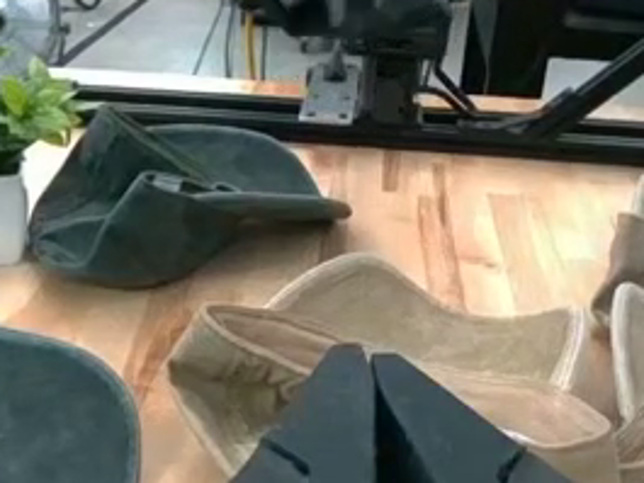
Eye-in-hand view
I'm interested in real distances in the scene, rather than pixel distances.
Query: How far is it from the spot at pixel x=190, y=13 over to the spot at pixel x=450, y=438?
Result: About 334.9 cm
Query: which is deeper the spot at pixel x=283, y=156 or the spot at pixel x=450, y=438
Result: The spot at pixel x=283, y=156
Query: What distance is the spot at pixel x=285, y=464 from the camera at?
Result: About 7.2 cm
